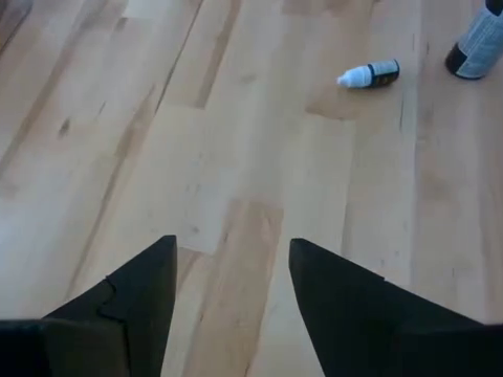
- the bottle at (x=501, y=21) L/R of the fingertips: right
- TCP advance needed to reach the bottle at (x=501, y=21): 172 mm
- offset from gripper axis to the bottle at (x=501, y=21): right: 203 mm and up: 88 mm
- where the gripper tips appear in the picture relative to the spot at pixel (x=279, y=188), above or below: below
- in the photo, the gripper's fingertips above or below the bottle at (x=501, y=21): below
